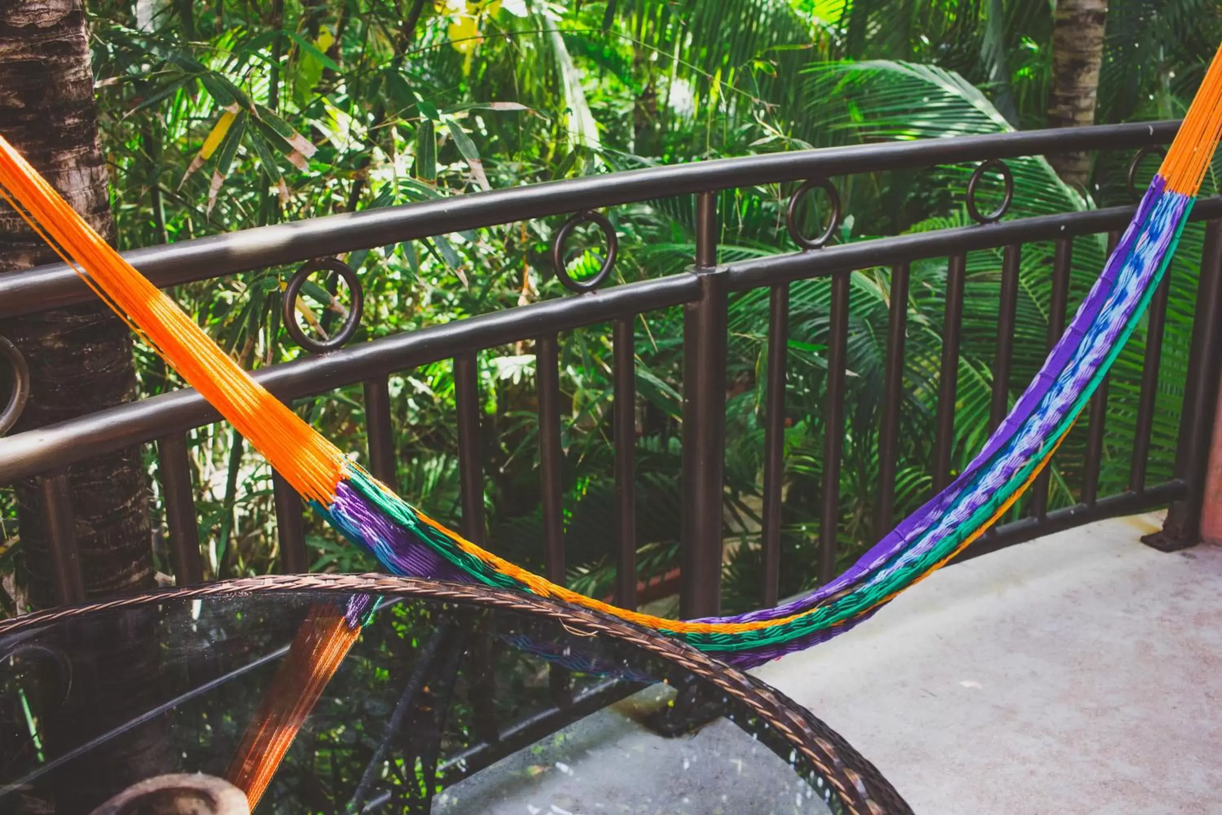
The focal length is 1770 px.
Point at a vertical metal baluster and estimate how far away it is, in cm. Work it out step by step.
Pixel: (702, 424)
Edges: (698, 615), (709, 193)
Span in the image = sqrt((709 - 698)**2 + (615 - 193)**2) = 422 px
Actual span ~ 62.4 cm
Distance from the camera = focal length * actual span / span in the image = 1770 * 62.4 / 422 = 261.7 cm
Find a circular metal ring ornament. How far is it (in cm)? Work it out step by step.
Pixel: (347, 320)
Edges: (314, 352), (332, 258)
Span in the image = sqrt((332 - 314)**2 + (352 - 258)**2) = 96 px
Actual span ~ 12.0 cm
Distance from the camera = focal length * actual span / span in the image = 1770 * 12.0 / 96 = 221.2 cm
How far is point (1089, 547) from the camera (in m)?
3.221
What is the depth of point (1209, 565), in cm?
314.2
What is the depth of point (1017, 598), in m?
3.017
